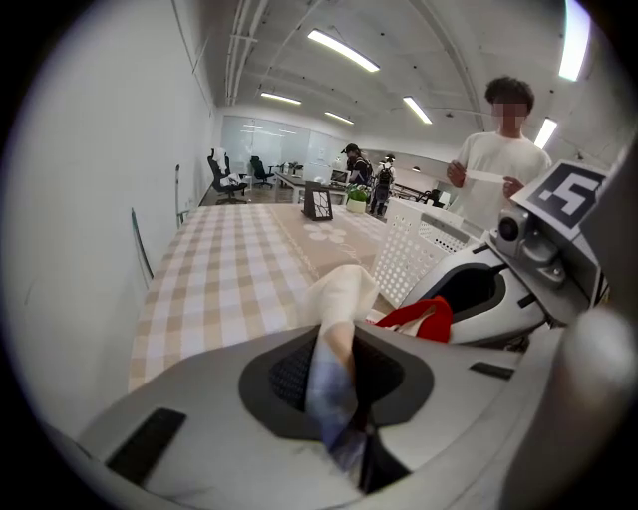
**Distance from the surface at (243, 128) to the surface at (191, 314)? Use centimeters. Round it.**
488 centimetres

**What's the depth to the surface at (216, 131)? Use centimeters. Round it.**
270 centimetres

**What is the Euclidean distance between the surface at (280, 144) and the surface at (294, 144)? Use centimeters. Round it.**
42 centimetres

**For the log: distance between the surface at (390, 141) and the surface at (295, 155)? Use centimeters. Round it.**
280 centimetres

